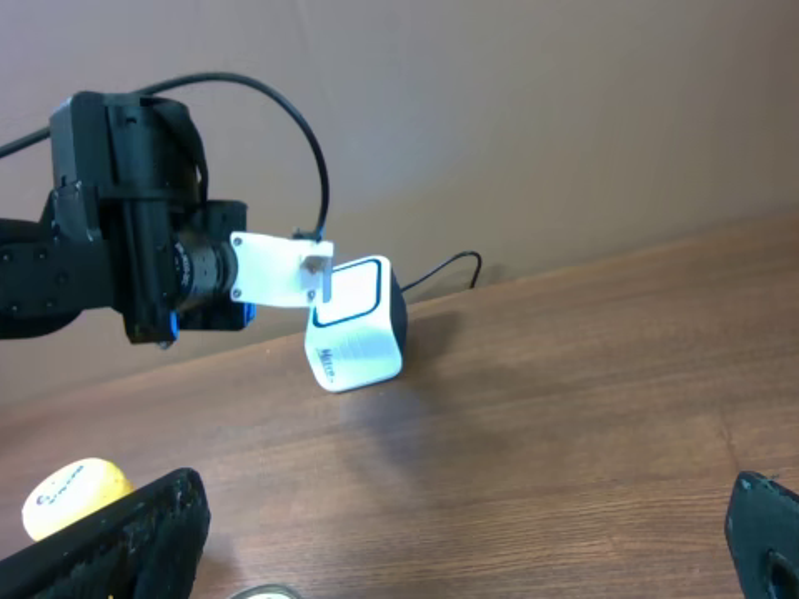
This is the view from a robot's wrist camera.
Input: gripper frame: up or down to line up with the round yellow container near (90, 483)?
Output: down
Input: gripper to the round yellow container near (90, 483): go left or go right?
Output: left
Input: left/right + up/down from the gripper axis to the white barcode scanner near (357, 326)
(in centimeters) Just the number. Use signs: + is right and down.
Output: [-10.6, 16.3]
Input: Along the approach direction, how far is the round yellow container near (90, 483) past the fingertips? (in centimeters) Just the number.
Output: 18.6
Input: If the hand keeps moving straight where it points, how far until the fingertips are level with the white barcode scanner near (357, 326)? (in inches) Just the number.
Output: 14.7
